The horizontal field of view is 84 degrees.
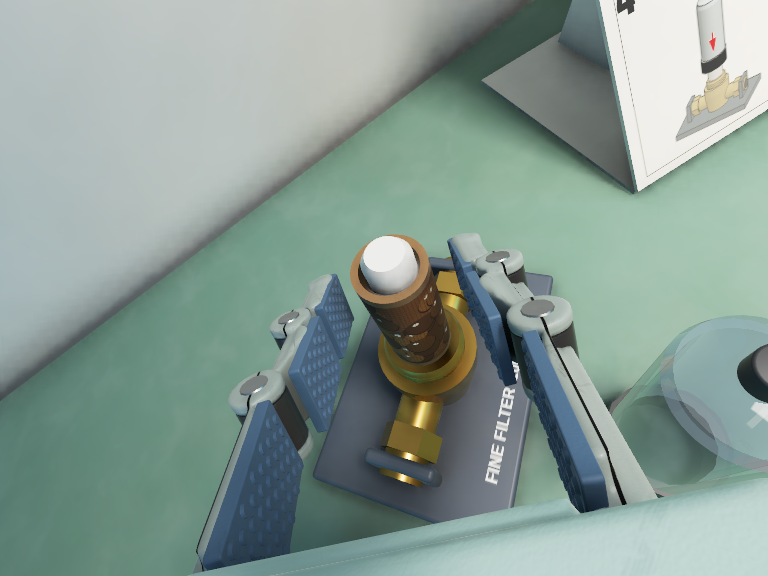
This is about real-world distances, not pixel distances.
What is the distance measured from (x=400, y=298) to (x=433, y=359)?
68 mm

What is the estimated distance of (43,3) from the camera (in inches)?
9.83

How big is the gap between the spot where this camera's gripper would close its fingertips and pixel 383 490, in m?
0.139

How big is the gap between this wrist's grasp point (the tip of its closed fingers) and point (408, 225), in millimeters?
193

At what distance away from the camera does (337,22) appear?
363 mm

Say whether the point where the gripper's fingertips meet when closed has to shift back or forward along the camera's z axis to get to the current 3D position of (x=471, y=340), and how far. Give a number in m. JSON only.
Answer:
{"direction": "forward", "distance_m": 0.063}

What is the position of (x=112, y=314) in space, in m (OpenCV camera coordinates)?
(-0.261, 0.025, 0.407)

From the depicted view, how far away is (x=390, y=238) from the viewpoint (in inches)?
6.36

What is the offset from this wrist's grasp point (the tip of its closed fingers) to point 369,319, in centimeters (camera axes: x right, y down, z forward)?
(-1.7, 1.8, 13.8)

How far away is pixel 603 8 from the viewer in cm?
25.2

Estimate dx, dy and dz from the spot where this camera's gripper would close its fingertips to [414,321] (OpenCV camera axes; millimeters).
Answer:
(6, 9, 6)

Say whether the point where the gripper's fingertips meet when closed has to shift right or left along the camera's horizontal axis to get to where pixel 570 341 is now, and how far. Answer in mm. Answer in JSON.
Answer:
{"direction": "right", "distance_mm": 40}

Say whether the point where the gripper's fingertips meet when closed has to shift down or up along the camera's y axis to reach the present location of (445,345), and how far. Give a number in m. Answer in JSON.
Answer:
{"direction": "down", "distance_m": 0.024}

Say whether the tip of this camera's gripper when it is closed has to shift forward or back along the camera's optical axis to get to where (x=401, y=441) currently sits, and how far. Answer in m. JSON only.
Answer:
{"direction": "forward", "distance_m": 0.059}

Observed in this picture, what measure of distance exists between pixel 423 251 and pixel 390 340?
0.170 feet

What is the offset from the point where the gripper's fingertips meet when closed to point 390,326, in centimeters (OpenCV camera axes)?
(-0.3, 1.1, 0.9)

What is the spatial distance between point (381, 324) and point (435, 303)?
0.081 ft

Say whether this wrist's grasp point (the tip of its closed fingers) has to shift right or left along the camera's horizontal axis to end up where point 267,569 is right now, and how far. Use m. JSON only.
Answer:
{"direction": "left", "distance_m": 0.021}

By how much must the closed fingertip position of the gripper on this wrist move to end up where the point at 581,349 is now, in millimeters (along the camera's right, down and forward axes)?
(120, 34, 100)

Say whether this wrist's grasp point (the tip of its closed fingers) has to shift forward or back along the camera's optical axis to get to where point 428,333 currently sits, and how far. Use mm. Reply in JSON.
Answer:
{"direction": "forward", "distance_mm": 20}
